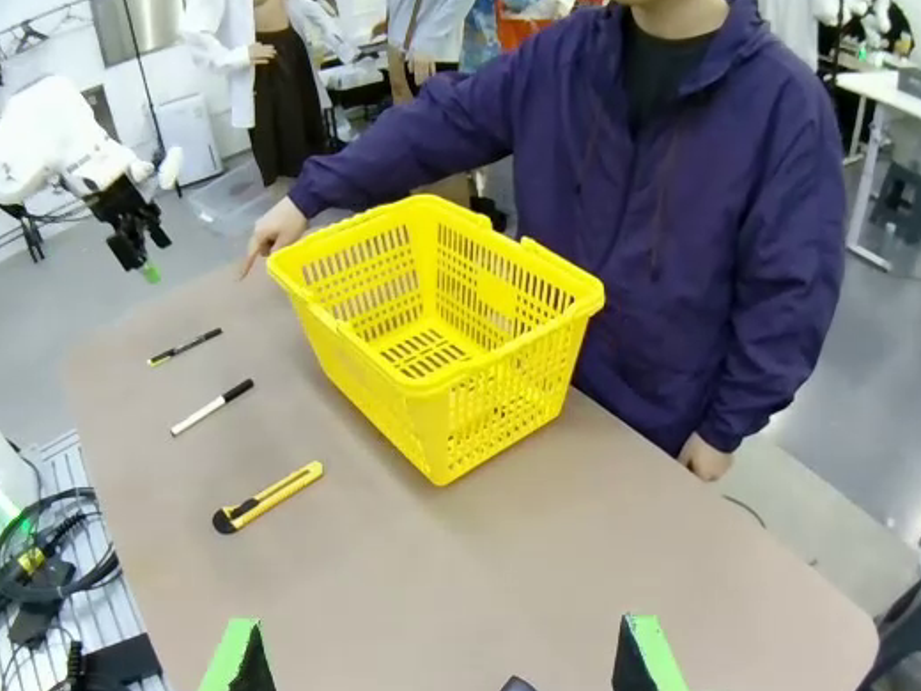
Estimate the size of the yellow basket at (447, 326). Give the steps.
Real size ≈ 31.2 cm
Edge pixels: (336, 384), (553, 253)
Size in pixels = √((553 - 336)² + (384 - 253)²) = 253 px
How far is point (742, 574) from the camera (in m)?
0.601
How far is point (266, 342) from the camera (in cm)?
96.3
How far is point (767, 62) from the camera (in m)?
0.508
